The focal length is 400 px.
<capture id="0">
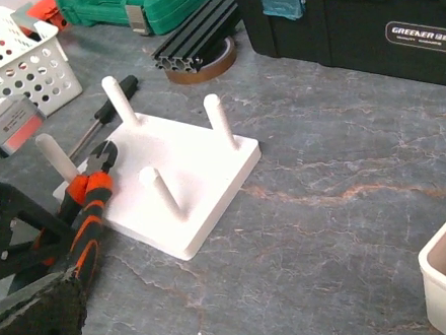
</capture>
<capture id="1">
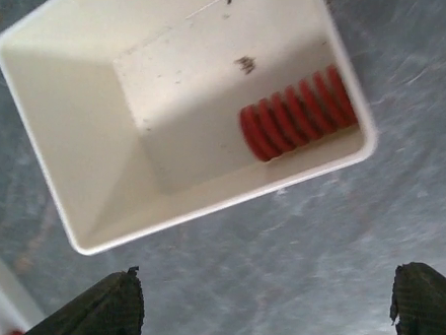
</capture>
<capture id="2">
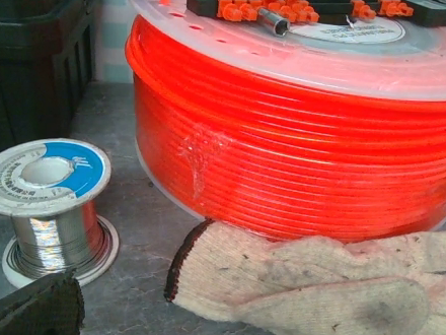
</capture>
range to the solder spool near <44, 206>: 8 inches.
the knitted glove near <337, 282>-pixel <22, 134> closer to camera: The knitted glove near <337, 282>.
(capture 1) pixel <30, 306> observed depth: 12 inches.
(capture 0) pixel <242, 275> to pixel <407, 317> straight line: 4 inches.
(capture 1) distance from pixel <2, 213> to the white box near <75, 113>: 6 inches.
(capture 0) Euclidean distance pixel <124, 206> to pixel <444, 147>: 11 inches.
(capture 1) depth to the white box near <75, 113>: 8 inches.
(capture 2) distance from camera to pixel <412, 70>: 9 inches.
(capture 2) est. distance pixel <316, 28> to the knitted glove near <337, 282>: 7 inches.
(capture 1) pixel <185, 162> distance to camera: 10 inches.
